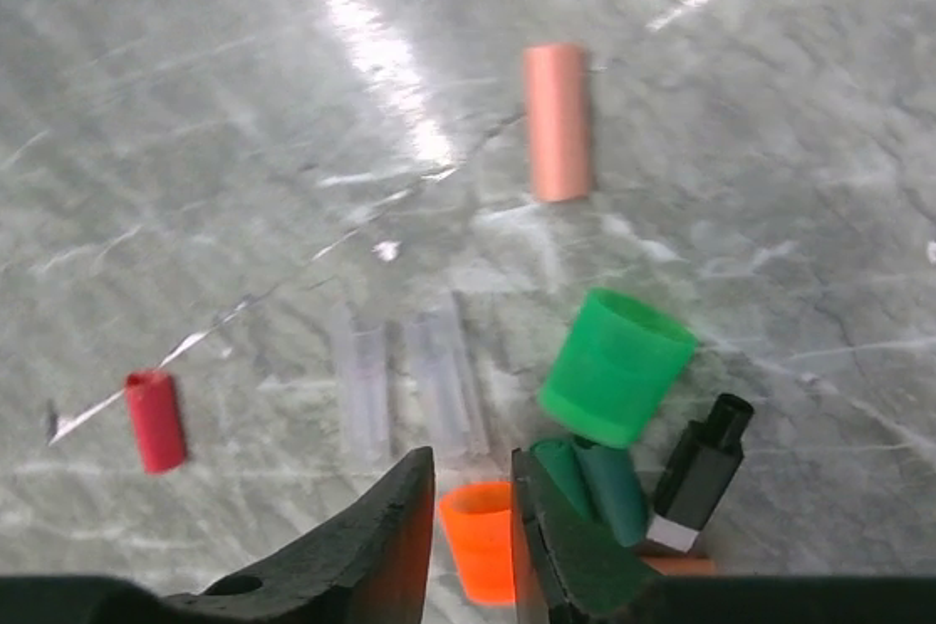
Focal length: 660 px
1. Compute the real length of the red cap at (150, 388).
3.1 cm
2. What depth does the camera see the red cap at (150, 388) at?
19.3 cm
